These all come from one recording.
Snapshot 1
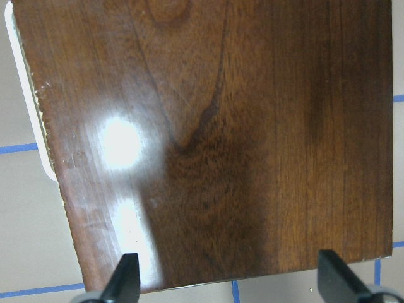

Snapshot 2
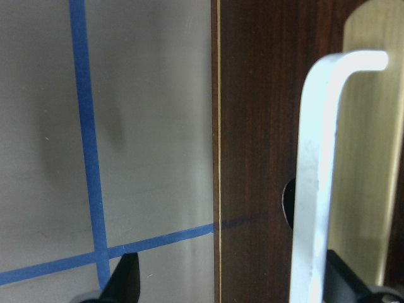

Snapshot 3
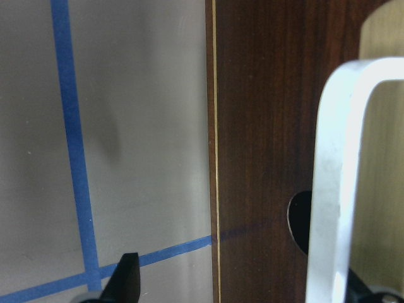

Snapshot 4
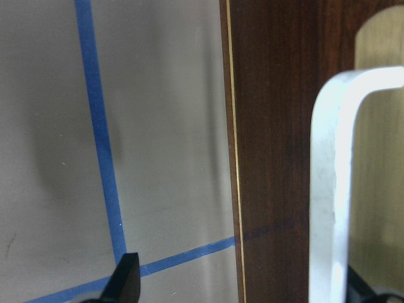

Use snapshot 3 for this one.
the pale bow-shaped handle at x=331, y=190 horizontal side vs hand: right
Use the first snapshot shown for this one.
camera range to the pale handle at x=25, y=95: 41 cm
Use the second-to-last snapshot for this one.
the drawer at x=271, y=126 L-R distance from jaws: right by 3 cm
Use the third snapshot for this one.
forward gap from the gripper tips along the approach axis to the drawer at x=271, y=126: 2 cm
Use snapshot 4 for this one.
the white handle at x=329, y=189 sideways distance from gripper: right by 4 cm
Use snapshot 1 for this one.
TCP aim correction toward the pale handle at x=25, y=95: left by 27 cm, then up by 11 cm
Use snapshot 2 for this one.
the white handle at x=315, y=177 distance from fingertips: 7 cm
